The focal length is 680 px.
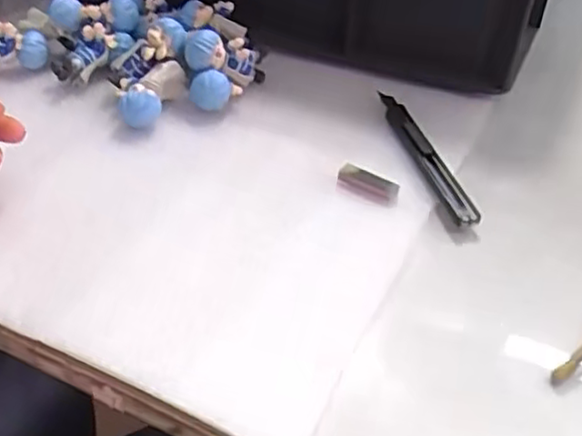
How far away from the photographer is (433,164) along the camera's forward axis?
0.428m

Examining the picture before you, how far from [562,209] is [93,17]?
0.354 meters

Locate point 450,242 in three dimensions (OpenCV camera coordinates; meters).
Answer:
(0.089, 0.014, 0.391)

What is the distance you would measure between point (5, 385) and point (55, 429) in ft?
0.165

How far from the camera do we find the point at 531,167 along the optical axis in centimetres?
45.3

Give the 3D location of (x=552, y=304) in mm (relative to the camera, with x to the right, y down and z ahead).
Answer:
(133, 44, 357)

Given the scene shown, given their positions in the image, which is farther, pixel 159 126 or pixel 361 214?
pixel 159 126

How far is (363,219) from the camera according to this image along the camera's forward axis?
0.403m

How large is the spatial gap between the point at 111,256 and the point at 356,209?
146mm

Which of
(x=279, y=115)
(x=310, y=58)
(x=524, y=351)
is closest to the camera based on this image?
(x=524, y=351)

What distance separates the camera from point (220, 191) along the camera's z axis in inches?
17.01

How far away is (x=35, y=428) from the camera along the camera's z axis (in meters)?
0.509

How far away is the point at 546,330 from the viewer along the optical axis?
0.342 metres

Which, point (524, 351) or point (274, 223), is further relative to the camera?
point (274, 223)

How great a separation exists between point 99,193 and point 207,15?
17.0 cm

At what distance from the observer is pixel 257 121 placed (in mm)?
479

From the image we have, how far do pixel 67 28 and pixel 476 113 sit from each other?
312 millimetres

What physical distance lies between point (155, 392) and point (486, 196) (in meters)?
0.245

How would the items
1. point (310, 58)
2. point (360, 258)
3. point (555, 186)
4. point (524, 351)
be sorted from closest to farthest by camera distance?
point (524, 351), point (360, 258), point (555, 186), point (310, 58)

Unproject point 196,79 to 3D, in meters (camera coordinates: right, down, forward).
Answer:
(-0.065, -0.096, 0.471)

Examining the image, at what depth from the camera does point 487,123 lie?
19.73 inches

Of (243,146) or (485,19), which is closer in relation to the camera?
(243,146)

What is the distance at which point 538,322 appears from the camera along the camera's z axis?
0.345 metres
